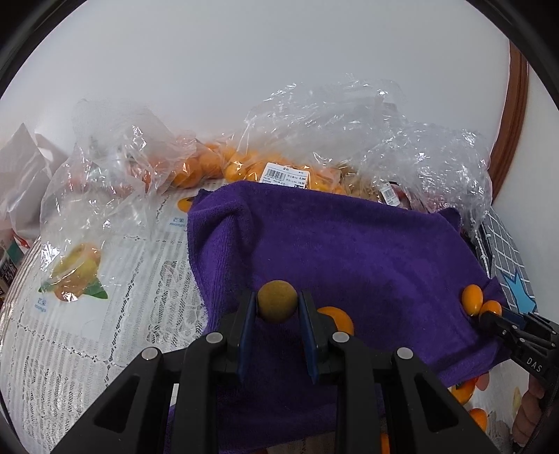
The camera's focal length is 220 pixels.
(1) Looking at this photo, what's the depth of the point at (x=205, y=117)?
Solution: around 11.5 inches
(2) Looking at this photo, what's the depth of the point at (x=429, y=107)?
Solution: around 11.6 inches
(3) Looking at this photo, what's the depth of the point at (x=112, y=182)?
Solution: around 6.8 inches
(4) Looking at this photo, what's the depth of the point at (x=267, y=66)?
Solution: around 9.9 inches
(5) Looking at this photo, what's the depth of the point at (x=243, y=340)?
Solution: around 3.0 inches
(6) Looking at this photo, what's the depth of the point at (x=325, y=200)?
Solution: around 9.0 inches
